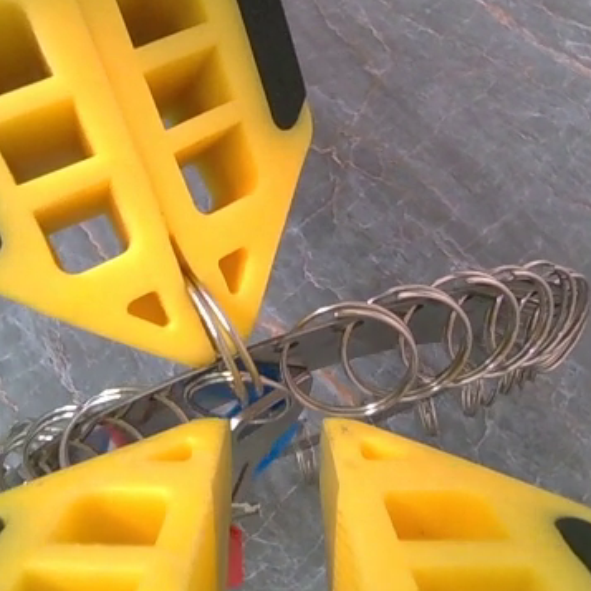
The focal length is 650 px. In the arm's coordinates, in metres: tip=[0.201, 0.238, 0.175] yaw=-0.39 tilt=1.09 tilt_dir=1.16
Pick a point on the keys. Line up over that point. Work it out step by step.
Keys: pixel (222, 398)
Going straight down, the gripper lands at: (256, 584)
Error right in the picture ≈ -0.009 m
Error up in the picture ≈ 0.011 m
Picture right, in the arm's axes = (cos(yaw), sin(yaw)) = (cos(-0.39), sin(-0.39)) = (0.925, -0.380)
Picture up, in the arm's axes = (-sin(yaw), cos(yaw)) = (0.380, 0.925)
Move = error right × picture right + error up × picture up = -0.009 × (0.925, -0.380) + 0.011 × (0.380, 0.925) = (-0.004, 0.014) m
Target = tip + move = (0.201, 0.238) + (-0.004, 0.014) = (0.197, 0.252) m
Length of the move = √((-0.004)² + 0.014²) = 0.015 m
Already lined up (within 0.02 m)? 0.015 < 0.02, so yes
